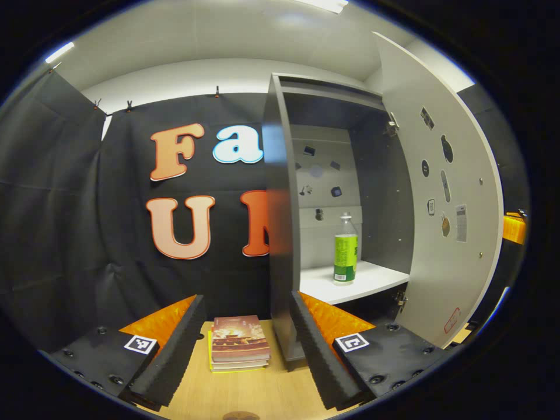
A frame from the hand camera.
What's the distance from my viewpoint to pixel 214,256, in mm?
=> 692 millimeters.
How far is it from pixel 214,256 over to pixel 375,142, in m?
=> 0.790 meters.
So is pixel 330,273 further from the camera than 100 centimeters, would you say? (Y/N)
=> N.
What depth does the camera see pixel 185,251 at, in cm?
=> 66.5 centimeters.
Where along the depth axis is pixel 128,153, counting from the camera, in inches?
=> 24.8 inches.
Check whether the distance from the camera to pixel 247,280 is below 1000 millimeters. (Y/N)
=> Y.
